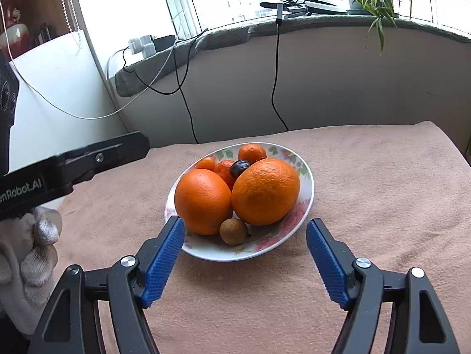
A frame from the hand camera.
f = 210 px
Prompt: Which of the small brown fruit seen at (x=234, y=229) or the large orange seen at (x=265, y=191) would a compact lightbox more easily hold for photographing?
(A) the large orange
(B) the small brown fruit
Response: B

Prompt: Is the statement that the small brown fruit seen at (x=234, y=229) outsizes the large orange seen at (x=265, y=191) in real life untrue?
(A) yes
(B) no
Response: A

